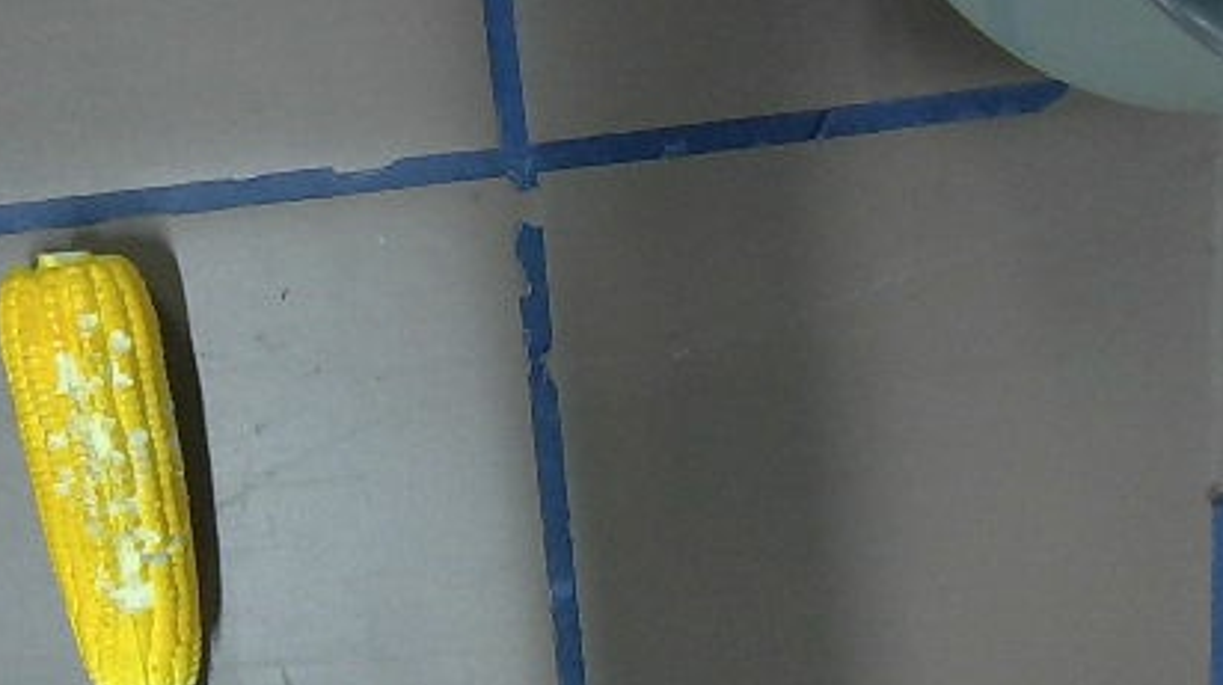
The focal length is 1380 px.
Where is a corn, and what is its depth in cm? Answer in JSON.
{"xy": [81, 348], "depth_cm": 43.2}
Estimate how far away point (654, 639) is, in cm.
50.4
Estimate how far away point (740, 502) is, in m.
0.49
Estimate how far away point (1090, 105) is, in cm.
45.7
